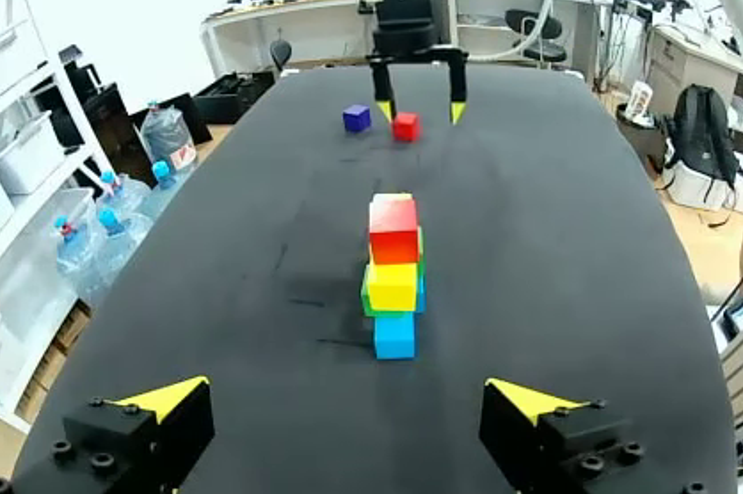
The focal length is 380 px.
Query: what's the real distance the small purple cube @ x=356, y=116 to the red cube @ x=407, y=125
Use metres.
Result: 0.083 metres
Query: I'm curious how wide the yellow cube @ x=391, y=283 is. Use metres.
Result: 0.033 metres
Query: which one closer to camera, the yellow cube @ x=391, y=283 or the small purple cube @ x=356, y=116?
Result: the yellow cube
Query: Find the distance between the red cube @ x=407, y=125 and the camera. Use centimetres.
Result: 50.9 centimetres
